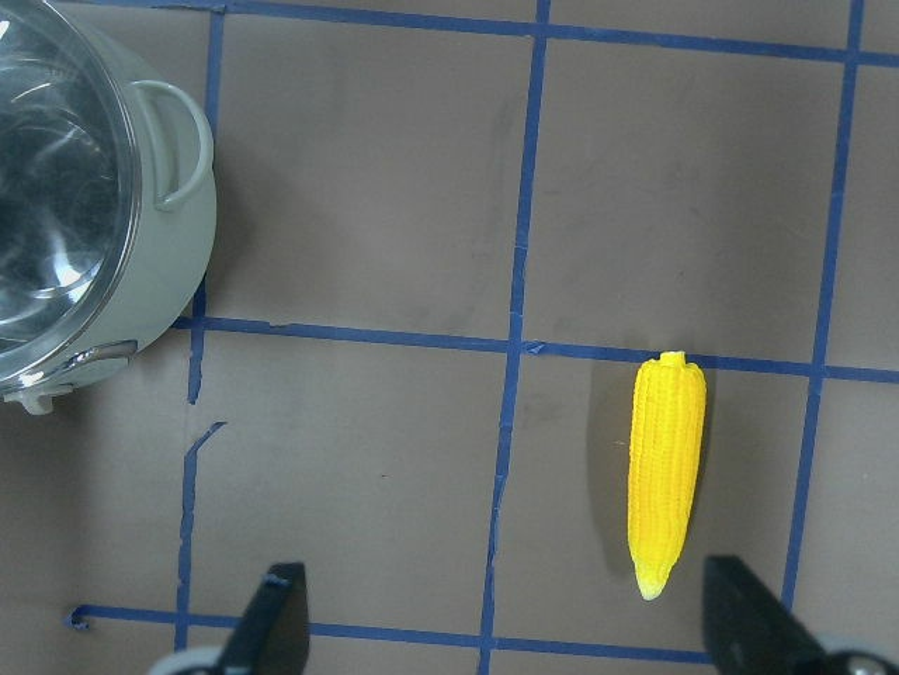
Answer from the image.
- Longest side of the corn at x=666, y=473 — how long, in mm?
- 183 millimeters.
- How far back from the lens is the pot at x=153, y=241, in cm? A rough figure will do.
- 37 centimeters.
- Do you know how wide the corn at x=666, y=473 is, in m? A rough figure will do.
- 0.05 meters.
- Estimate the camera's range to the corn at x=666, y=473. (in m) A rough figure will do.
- 0.46 meters.
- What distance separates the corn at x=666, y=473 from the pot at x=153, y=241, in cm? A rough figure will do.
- 37 centimeters.
